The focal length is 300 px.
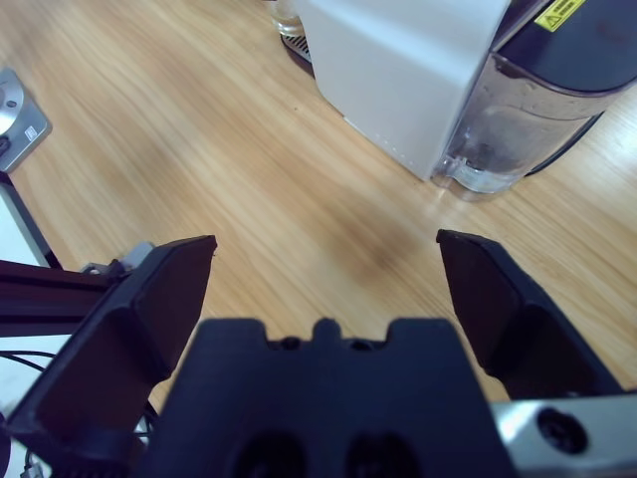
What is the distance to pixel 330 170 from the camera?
1.127 feet

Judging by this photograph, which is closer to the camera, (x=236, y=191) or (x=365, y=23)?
(x=365, y=23)

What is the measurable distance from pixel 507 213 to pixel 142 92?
1.608 feet

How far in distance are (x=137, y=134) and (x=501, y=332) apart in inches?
18.53

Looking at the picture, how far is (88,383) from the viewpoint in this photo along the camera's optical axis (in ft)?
0.206

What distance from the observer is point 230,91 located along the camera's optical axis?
387mm

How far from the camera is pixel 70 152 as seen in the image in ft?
1.335

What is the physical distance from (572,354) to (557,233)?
29.5 centimetres

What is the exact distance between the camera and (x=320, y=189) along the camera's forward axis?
340 millimetres

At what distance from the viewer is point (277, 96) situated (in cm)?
37.5

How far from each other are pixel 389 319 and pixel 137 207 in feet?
1.094

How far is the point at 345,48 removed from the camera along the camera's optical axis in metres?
0.250

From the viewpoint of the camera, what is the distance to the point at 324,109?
36.1cm

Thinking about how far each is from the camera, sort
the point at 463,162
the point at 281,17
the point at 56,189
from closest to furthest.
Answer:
the point at 463,162
the point at 281,17
the point at 56,189

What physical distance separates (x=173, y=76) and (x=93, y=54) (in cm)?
16.3

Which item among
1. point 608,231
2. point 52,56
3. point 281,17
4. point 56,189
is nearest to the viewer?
point 608,231

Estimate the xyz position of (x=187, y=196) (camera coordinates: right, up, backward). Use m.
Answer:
(-0.171, 0.068, -0.363)

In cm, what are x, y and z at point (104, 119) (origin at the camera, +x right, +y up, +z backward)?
(-31.2, 18.5, -40.9)

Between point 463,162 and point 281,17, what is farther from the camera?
point 281,17

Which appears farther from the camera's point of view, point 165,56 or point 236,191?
point 165,56

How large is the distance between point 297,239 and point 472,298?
0.251m

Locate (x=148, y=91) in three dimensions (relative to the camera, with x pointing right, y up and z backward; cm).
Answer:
(-24.7, 22.3, -40.7)

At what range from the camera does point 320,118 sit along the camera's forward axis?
0.359 m
